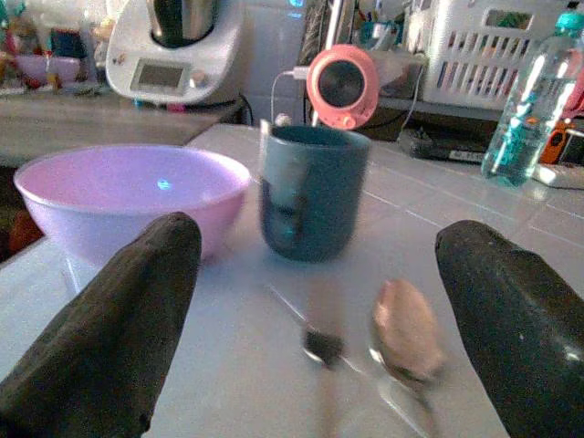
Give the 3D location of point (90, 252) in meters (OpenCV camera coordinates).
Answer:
(-0.114, 0.021, 0.205)

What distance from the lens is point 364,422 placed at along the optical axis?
0.159 metres

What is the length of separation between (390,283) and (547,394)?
0.167 metres

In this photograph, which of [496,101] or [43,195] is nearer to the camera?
[43,195]

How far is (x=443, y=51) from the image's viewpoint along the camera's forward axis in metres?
0.655

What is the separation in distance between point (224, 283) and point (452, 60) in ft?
2.048

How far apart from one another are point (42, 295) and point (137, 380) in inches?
7.33

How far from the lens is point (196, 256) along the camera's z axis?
3.74 inches

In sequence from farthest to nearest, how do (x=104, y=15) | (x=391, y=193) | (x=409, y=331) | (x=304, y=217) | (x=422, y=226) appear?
(x=104, y=15), (x=391, y=193), (x=422, y=226), (x=304, y=217), (x=409, y=331)

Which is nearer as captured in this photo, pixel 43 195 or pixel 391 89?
pixel 43 195

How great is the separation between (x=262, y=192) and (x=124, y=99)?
724 mm

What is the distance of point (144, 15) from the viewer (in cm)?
82.8

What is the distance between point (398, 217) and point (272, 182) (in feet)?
0.577

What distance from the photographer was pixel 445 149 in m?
0.616

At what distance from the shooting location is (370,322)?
0.721 ft

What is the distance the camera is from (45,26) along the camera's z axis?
0.985 m

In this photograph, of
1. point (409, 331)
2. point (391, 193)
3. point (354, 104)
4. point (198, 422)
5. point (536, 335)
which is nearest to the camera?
point (536, 335)

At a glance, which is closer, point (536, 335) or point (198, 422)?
point (536, 335)

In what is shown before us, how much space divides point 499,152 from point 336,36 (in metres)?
0.351

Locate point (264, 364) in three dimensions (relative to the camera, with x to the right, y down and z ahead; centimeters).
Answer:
(-1.5, 7.2, 17.7)

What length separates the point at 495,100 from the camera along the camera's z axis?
687mm

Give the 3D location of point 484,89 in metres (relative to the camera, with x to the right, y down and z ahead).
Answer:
(0.349, -0.229, 0.680)

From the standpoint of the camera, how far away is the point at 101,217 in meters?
0.190
